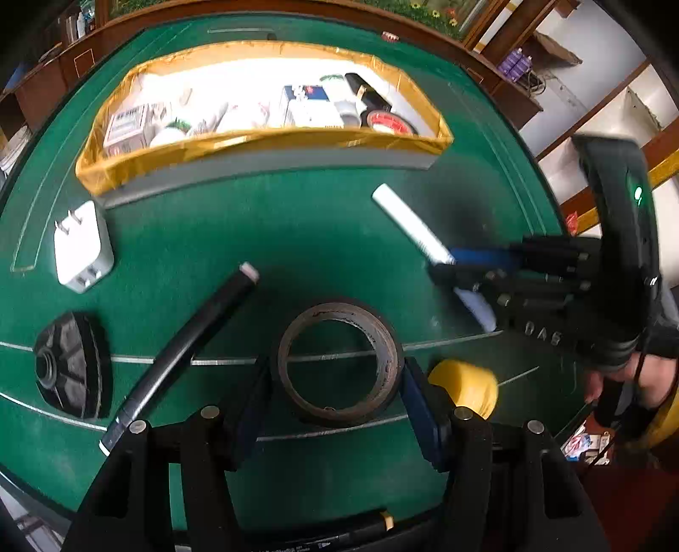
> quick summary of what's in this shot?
A green table with a roll of tape between dark gripper fingers, a white plug adapter, marker-like sticks, a yellow cylinder and a yellow-edged box of small items, while a second black gripper reaches in from the right.
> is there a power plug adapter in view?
Yes, there's a white one with metal prongs on the left.
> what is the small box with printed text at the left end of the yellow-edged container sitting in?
The small printed box is in the yellow-edged container, along with other small items.
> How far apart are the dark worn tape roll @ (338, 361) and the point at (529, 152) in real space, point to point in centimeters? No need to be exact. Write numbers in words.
Fifty-two centimetres.
